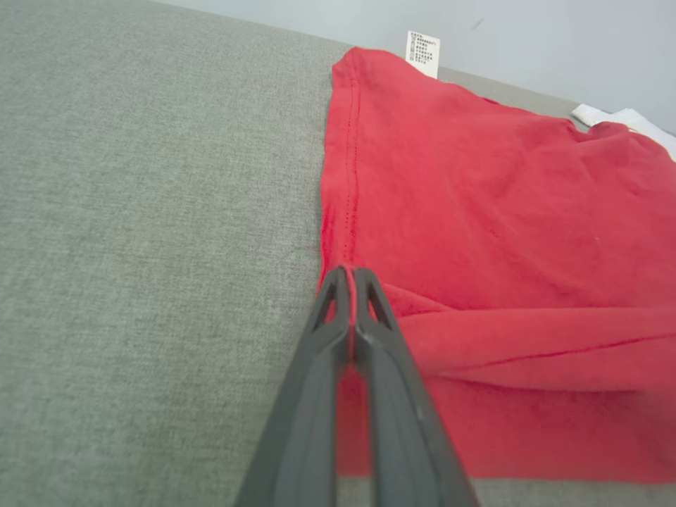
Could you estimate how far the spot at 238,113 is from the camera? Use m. roughly 0.187 m
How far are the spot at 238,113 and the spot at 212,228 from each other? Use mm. roughly 81 mm
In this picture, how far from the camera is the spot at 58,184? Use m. roughly 0.138 m
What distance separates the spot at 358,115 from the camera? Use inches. roughly 8.0 in
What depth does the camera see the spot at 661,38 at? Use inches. roughly 18.1 in
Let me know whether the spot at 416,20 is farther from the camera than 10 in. yes
